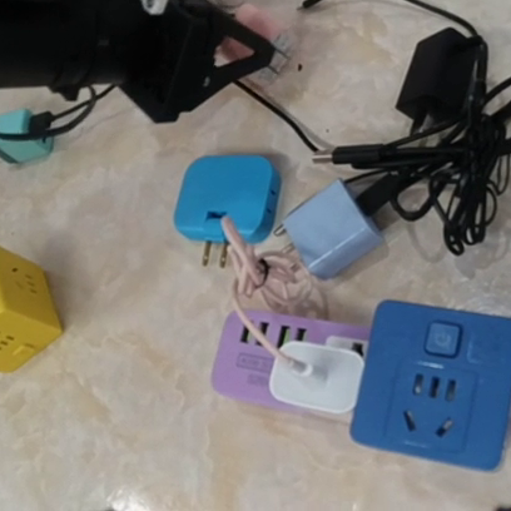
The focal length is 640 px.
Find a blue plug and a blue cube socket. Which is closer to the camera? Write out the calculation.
Blue plug: pixel (440, 373), depth ≈ 23.8 cm
Blue cube socket: pixel (237, 188), depth ≈ 39.9 cm
Comparison: 23.8 < 39.9
Answer: blue plug
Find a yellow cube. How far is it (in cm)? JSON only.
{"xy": [0, 320], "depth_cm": 38.1}
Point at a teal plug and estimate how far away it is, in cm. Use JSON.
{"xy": [14, 123], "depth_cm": 48.2}
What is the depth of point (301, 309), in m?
0.369
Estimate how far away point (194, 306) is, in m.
0.396
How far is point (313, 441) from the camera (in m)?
0.335
